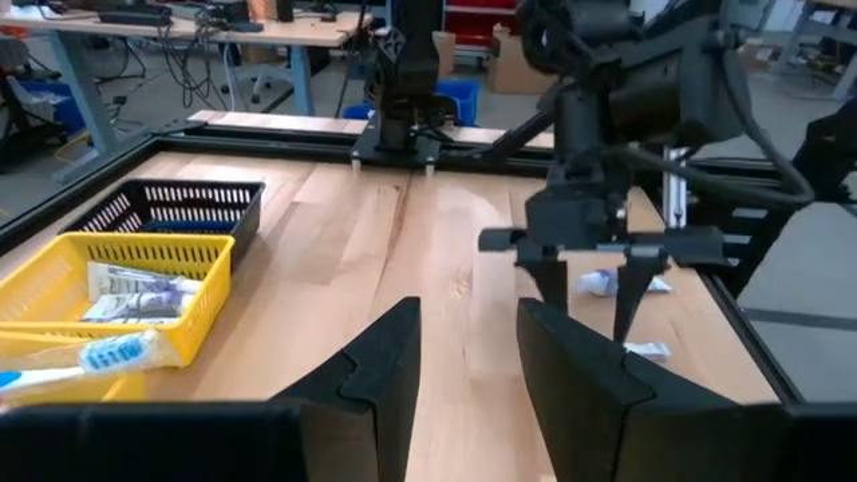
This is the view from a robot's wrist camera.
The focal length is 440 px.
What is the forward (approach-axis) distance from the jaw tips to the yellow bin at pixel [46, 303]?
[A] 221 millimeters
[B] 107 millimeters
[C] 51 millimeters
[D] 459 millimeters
A
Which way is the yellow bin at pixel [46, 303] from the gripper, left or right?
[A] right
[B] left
B
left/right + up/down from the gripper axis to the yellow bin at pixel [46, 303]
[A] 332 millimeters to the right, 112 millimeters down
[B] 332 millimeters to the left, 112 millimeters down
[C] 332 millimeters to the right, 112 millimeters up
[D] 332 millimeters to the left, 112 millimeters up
B
